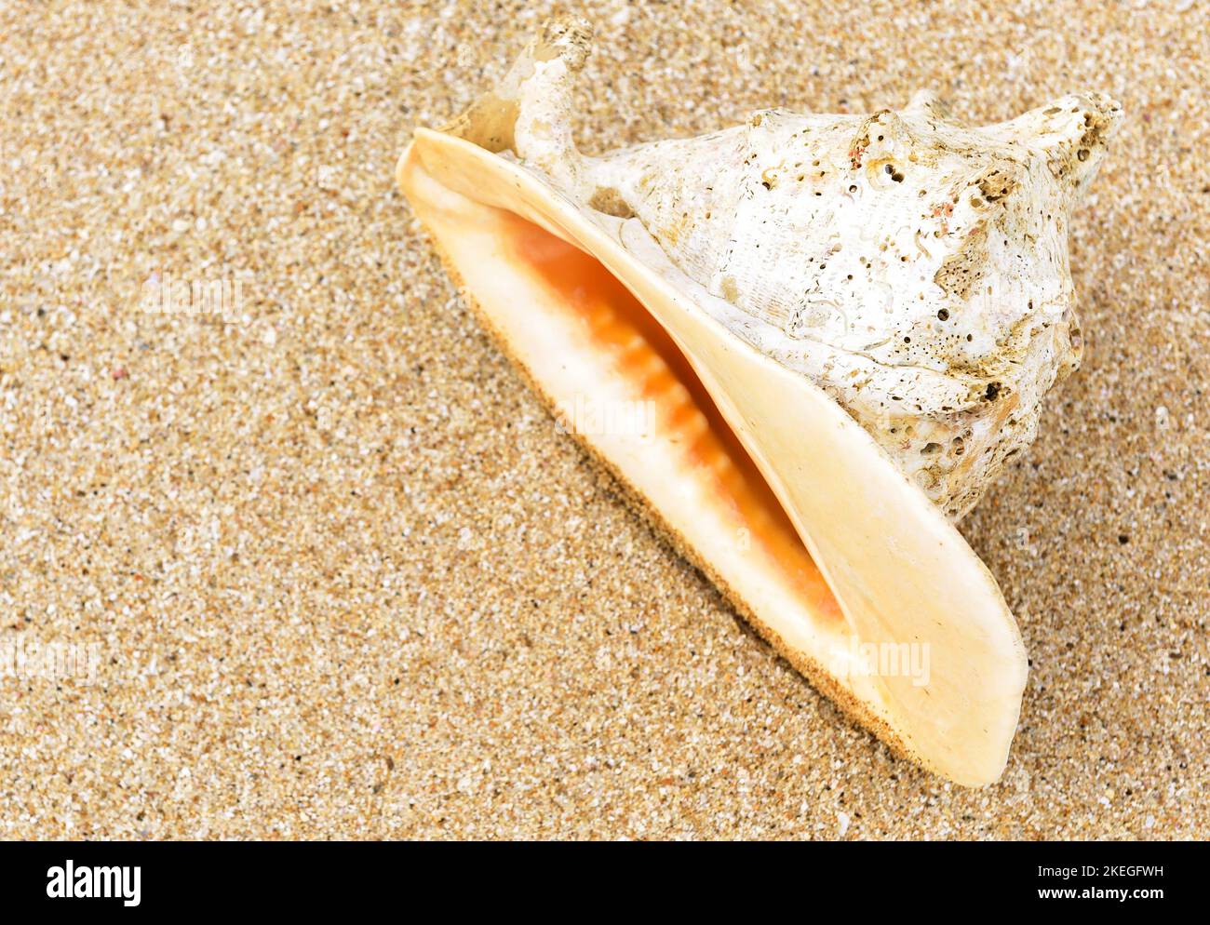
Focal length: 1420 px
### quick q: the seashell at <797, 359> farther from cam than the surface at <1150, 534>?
No

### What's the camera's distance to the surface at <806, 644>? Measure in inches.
9.6 in.

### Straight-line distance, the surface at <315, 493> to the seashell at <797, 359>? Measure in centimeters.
Best guess: 9.5 cm.

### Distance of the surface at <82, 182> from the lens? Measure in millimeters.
About 264 mm.

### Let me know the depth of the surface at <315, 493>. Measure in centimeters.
It's 25.4 cm away.

